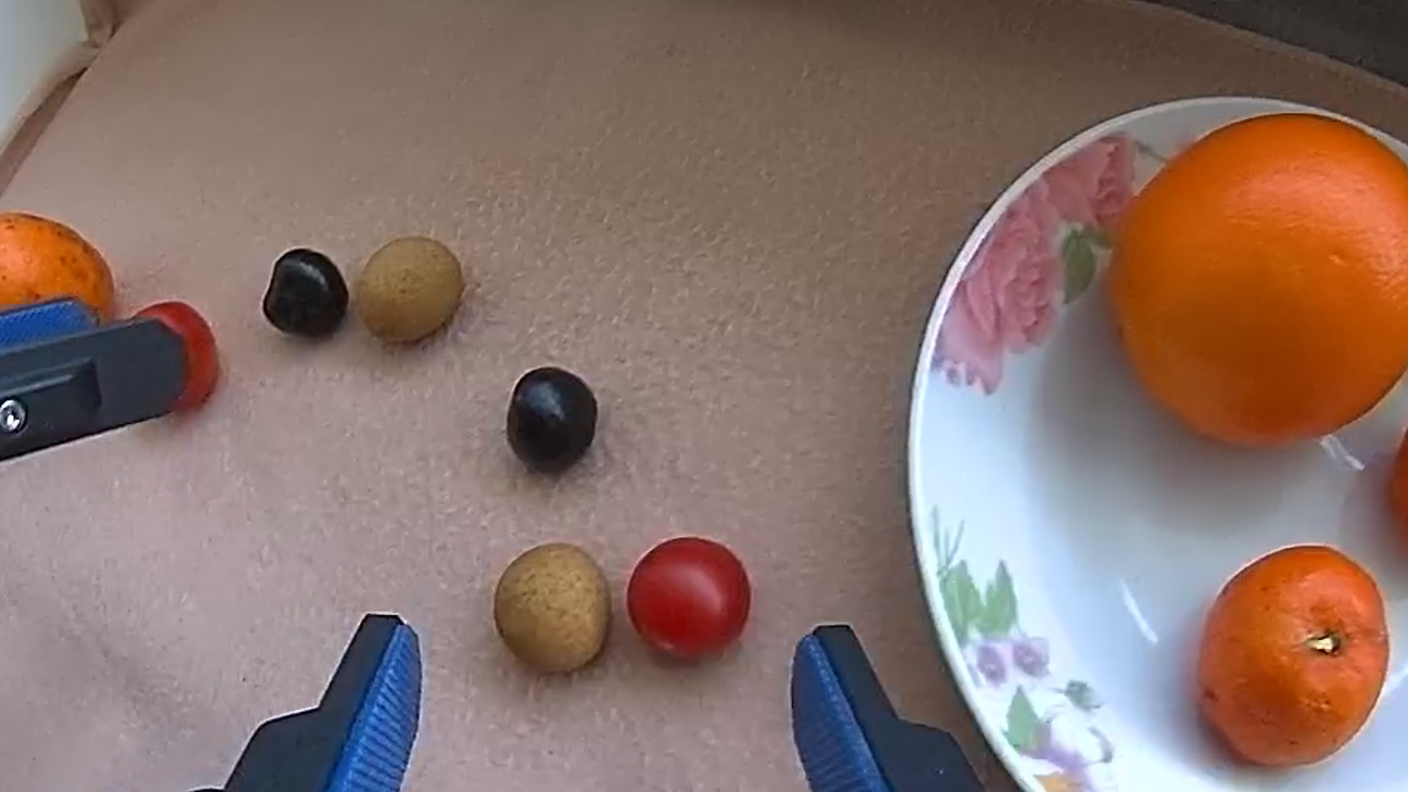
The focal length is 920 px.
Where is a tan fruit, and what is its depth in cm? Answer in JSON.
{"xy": [551, 606], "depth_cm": 18.4}
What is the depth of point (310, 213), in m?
0.283
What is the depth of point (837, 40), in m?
0.246
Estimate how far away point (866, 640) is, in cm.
18.0
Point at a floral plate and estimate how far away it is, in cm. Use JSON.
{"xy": [1054, 514], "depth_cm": 16.7}
